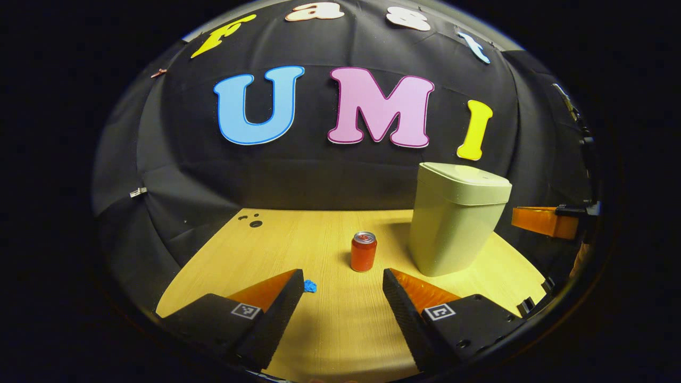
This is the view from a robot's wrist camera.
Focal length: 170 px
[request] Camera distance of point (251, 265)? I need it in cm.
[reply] Approximately 40.1 cm.
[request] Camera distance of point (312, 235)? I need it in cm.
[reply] Approximately 56.8 cm.
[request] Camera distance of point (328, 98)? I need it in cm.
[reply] Approximately 46.4 cm.
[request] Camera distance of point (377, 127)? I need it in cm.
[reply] Approximately 51.8 cm.
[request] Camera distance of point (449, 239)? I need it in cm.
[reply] Approximately 29.4 cm.
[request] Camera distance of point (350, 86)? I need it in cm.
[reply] Approximately 43.9 cm.
